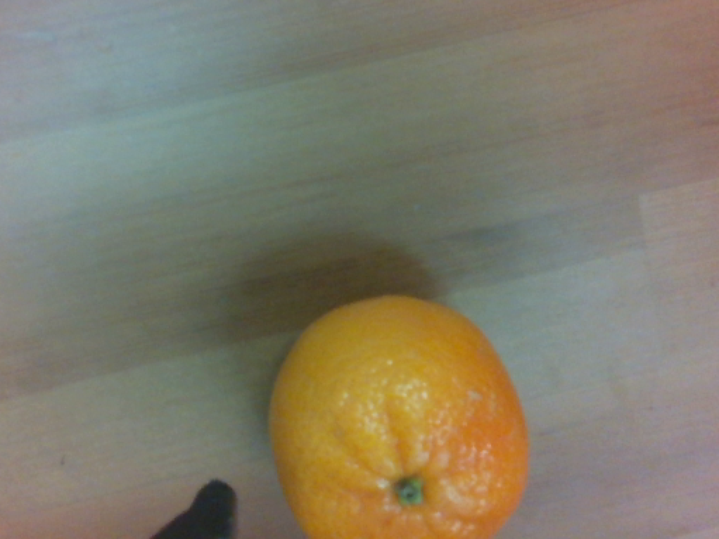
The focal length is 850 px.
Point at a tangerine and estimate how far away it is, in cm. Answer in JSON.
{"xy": [398, 418], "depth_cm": 15.1}
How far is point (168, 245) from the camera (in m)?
0.189
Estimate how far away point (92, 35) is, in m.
0.183
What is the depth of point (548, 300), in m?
0.195
